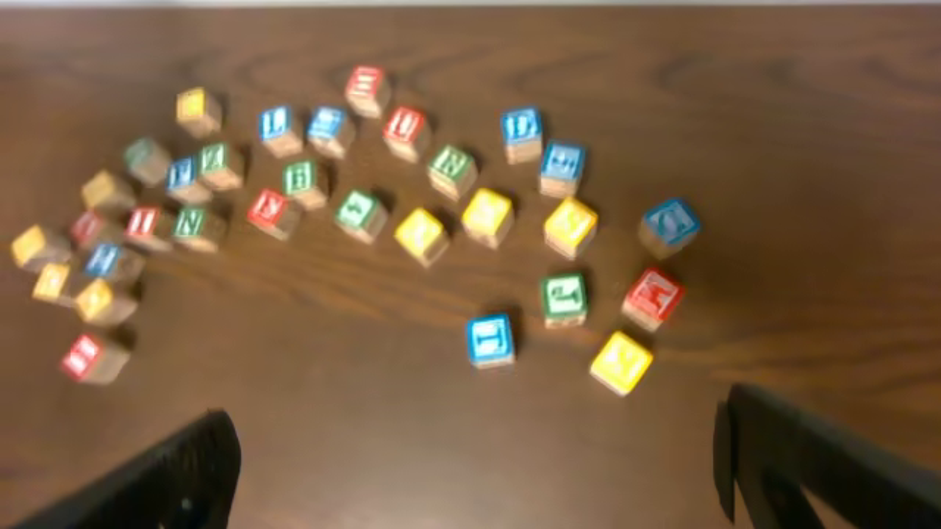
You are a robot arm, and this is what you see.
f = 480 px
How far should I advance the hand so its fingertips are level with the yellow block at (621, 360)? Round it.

It's 8 in.

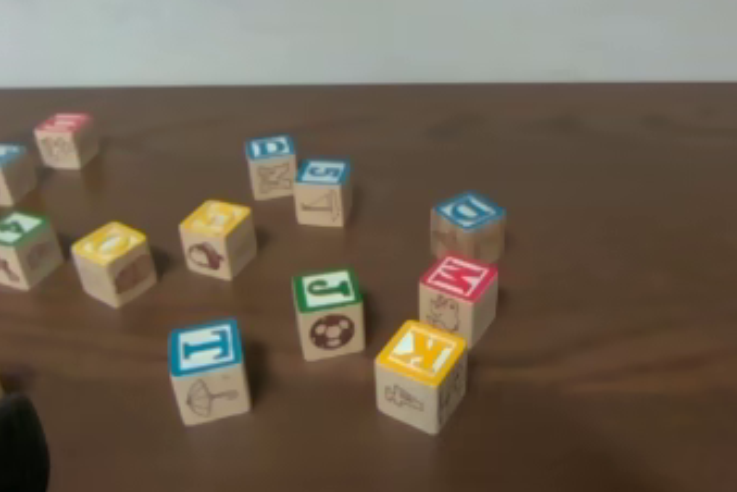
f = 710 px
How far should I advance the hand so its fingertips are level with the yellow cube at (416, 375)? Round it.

It's 6 in.

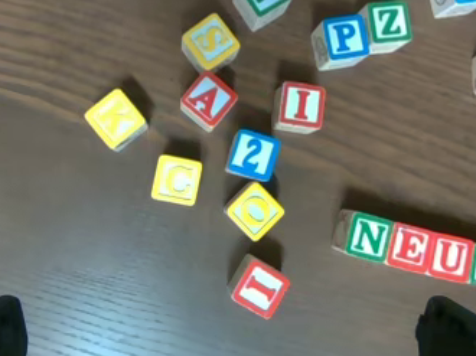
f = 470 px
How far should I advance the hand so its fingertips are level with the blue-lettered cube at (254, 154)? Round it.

It's 9 in.

